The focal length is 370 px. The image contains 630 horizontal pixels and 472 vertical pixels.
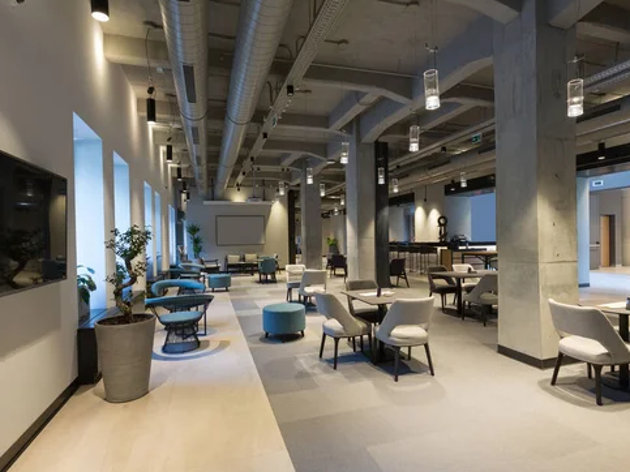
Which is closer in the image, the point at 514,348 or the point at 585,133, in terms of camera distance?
the point at 514,348

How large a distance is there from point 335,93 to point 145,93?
371 centimetres

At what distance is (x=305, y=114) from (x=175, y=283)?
4.84 m

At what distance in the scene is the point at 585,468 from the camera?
7.58 feet

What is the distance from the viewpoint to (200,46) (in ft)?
13.0

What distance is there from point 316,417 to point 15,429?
2138 mm

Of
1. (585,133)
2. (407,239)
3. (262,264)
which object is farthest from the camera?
(407,239)

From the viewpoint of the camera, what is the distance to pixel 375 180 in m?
9.56

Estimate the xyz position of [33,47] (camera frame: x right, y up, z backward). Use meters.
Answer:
(-2.24, 1.50, -3.01)

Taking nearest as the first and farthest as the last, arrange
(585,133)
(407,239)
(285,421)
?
(285,421)
(585,133)
(407,239)

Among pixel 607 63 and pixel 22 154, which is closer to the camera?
pixel 22 154

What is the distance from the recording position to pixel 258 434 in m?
2.81

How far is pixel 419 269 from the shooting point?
44.8 ft

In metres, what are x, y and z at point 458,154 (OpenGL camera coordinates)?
(4.19, 2.37, -10.85)

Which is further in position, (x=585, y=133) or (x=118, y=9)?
(x=585, y=133)

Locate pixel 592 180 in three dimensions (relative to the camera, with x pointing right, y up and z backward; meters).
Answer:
(10.49, 2.09, -13.99)

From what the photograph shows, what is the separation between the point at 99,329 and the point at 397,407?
106 inches

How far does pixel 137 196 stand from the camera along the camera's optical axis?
7.13 m

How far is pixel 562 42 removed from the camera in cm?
416

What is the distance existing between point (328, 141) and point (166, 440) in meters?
9.46

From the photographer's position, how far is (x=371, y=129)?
8.61m

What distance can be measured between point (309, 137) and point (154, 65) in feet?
18.4

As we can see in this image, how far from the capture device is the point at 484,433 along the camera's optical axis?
2.74 meters
